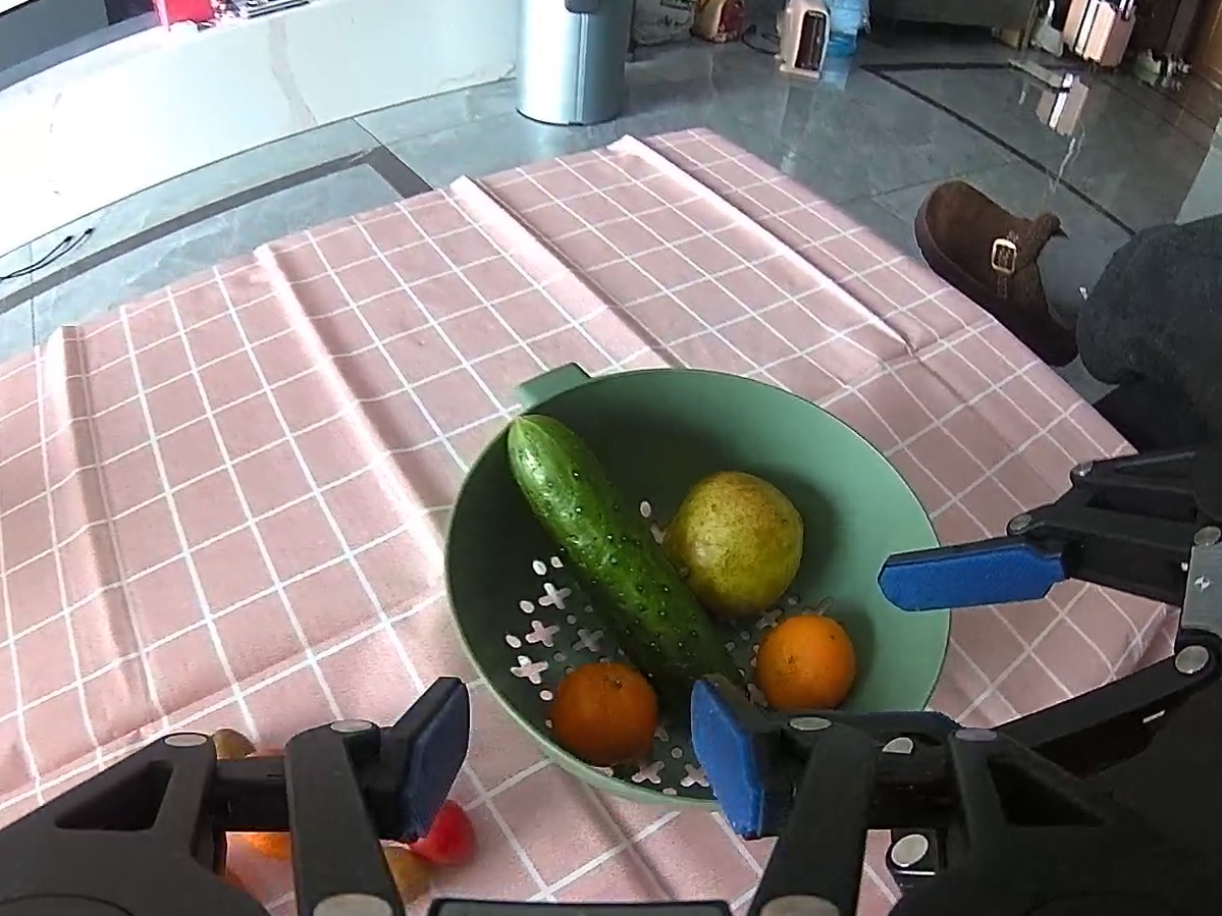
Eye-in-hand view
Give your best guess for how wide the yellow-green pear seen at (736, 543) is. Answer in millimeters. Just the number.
59

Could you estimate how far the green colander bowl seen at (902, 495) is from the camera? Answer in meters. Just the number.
0.302

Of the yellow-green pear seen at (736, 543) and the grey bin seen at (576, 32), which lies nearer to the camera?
yellow-green pear

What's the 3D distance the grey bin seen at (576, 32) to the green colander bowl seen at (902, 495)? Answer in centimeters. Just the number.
143.1

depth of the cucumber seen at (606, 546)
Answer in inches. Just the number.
11.6

